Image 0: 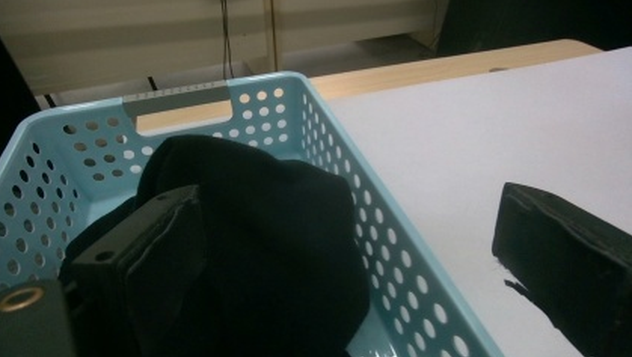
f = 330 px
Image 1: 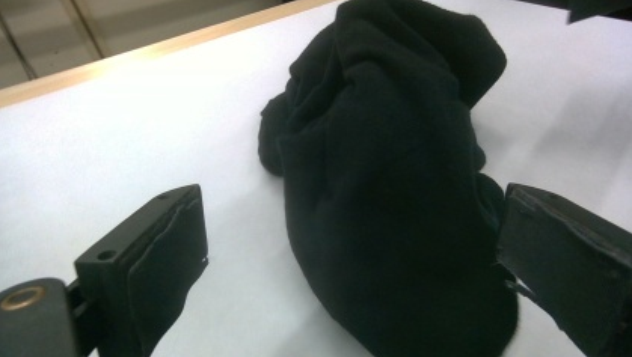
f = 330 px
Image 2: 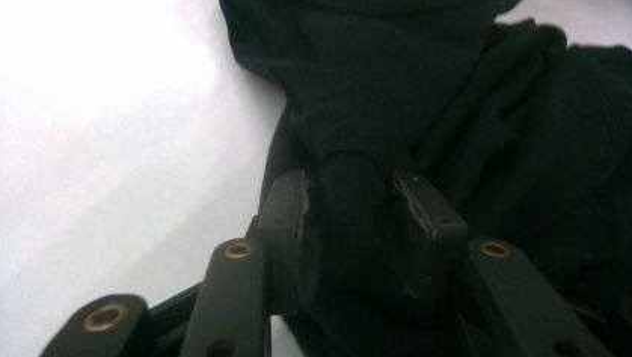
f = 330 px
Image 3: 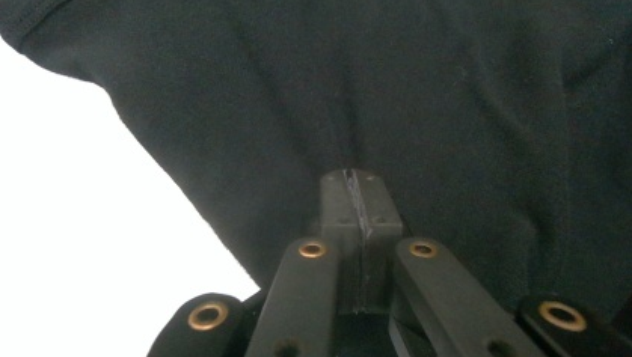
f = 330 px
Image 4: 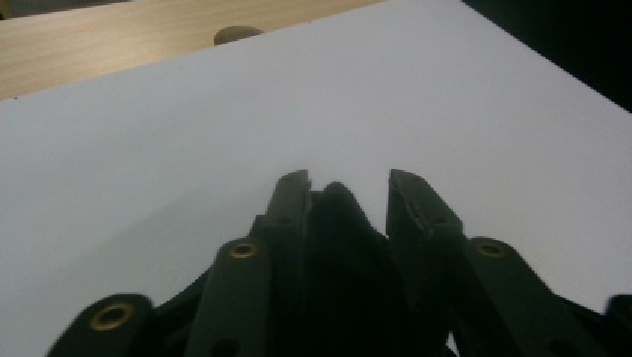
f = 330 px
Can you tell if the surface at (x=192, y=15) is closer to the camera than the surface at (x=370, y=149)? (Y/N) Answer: N
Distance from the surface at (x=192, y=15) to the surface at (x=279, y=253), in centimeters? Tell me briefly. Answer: About 26.5 cm apart.
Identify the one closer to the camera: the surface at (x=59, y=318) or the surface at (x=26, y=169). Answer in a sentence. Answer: The surface at (x=59, y=318) is closest.
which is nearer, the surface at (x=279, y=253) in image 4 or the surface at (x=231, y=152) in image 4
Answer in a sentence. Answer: The surface at (x=279, y=253) in image 4 is closest.
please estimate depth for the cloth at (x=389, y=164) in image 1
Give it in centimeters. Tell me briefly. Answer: 13.0 cm or so.
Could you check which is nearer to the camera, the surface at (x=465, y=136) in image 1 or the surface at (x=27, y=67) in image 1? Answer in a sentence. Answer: The surface at (x=465, y=136) in image 1 is closest.
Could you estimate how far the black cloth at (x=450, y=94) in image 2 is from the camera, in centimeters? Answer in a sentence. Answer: The camera is 14.3 cm from the black cloth at (x=450, y=94) in image 2.
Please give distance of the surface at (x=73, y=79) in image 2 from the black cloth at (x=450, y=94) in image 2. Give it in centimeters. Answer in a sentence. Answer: It comes to 17.5 cm.
